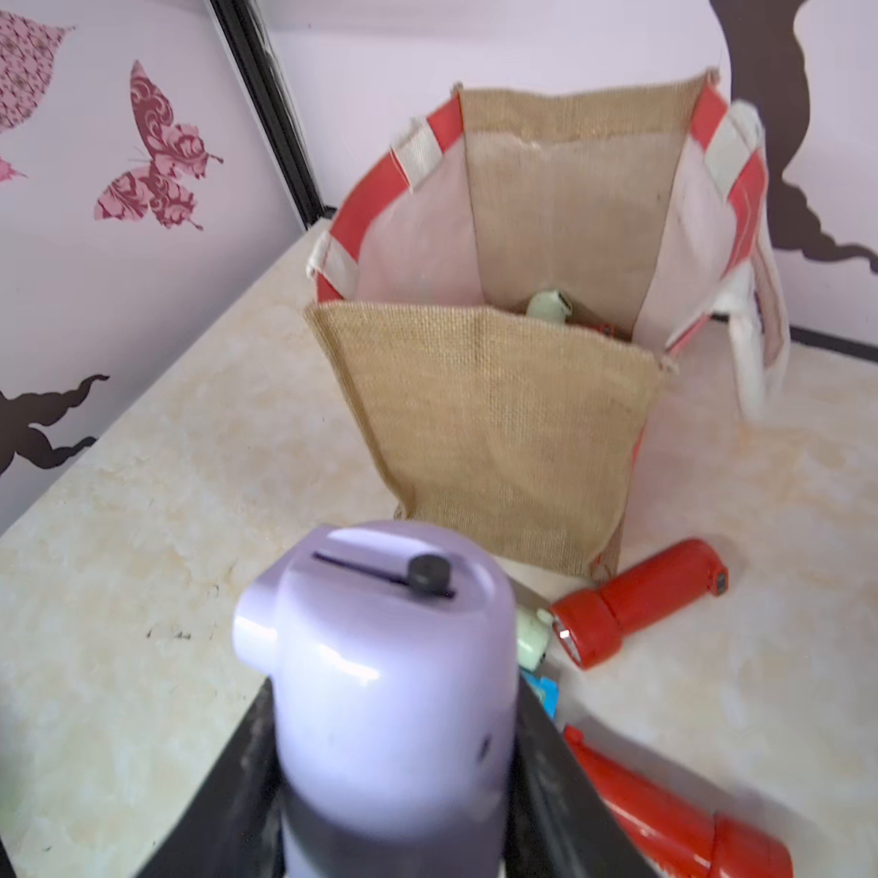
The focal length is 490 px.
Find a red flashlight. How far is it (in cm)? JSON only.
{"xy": [600, 614], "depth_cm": 33.8}
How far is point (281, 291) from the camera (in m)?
0.707
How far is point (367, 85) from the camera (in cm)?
60.9
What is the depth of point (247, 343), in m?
0.661
